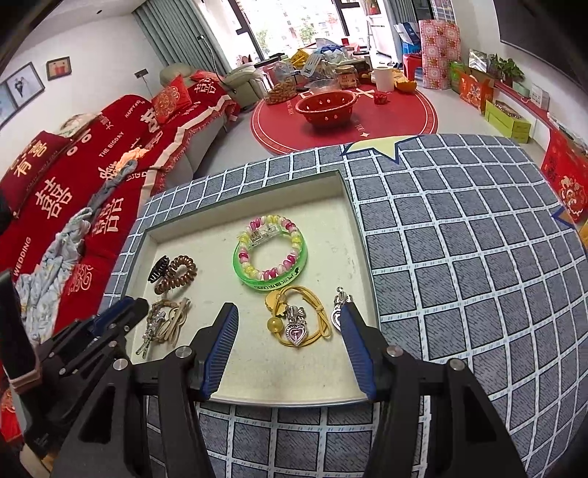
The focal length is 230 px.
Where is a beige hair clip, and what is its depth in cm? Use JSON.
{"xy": [167, 324], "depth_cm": 22.3}
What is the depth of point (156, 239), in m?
0.309
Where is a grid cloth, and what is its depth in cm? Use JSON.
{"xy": [478, 257], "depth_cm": 15.5}
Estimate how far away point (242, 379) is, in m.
0.168
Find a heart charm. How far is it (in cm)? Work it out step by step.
Location: (298, 324)
Opposite edges: (295, 305), (296, 346)
Apparent span = √((296 - 295)² + (346 - 305)²) = 41 px
True span ≈ 3.3 cm
Distance from the camera = focal length × true span / apparent span = 230 × 3.3 / 41 = 18.5 cm
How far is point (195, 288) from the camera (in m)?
0.239
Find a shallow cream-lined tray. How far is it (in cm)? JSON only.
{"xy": [250, 206], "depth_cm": 26.1}
